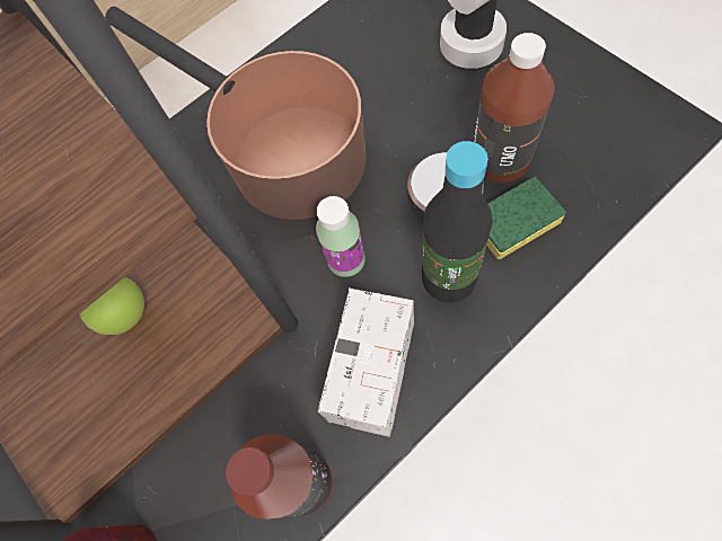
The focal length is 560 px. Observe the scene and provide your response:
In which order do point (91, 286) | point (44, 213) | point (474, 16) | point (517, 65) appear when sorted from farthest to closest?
1. point (474, 16)
2. point (517, 65)
3. point (44, 213)
4. point (91, 286)

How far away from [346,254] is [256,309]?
121 mm

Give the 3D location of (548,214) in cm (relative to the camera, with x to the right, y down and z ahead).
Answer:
(20.4, -6.1, 61.2)

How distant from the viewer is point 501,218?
61.5 centimetres

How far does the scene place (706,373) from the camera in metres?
1.277

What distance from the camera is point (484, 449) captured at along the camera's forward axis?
125.7 cm

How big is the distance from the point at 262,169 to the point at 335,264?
176mm

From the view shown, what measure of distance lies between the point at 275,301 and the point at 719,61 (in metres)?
1.661

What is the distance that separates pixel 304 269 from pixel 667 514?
1023mm

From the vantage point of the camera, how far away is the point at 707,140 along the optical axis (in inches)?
25.90

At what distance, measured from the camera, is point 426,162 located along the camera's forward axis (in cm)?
63.9

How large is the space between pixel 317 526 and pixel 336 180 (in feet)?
1.163

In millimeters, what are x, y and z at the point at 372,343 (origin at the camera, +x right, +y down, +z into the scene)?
(11, 67, 519)

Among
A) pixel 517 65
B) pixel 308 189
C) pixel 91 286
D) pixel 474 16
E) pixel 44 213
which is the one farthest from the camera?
pixel 474 16

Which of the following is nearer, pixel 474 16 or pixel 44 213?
pixel 44 213

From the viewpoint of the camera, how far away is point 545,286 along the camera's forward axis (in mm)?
607

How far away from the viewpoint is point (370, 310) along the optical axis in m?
0.531

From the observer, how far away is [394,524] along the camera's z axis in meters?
1.214

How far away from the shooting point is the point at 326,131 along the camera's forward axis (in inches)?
27.81

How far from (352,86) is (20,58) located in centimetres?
31.9

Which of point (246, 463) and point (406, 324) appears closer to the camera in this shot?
point (246, 463)

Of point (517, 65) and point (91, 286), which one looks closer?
point (91, 286)

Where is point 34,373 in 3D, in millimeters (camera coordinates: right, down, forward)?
(-353, 112, 607)
